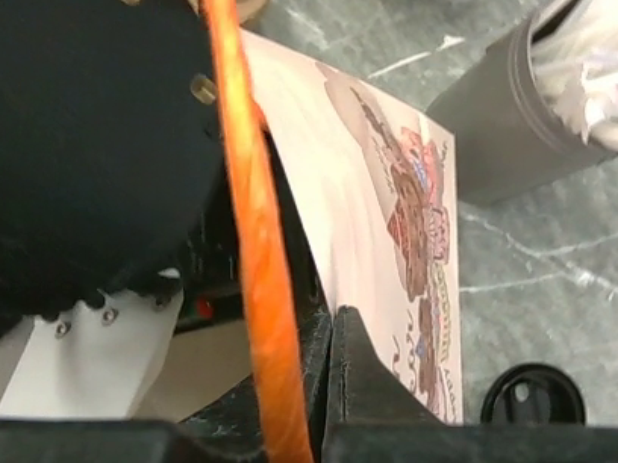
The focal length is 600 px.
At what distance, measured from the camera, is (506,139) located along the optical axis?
37.6cm

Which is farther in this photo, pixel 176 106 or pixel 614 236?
pixel 614 236

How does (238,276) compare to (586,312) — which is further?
(586,312)

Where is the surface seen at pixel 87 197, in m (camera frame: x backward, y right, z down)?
(-0.092, -0.033, -0.005)

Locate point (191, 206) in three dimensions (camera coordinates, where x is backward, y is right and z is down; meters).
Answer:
(-0.110, -0.021, -0.004)

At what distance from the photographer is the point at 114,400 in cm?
17.0

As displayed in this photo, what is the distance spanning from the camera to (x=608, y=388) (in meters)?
0.48

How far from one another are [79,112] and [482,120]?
34.4 cm

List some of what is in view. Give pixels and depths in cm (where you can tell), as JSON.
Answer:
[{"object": "loose black lid", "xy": [532, 397], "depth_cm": 46.1}, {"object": "orange handle", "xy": [247, 218]}]

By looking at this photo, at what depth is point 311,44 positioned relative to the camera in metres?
0.48

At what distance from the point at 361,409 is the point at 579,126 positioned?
0.27 m

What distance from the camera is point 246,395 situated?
8.9 cm

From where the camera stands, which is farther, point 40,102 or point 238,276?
point 238,276

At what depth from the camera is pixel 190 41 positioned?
0.10 metres

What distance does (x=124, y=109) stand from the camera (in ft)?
0.30

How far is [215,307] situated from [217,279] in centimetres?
1.5

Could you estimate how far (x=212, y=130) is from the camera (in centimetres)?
10.9

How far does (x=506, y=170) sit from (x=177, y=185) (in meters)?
0.34
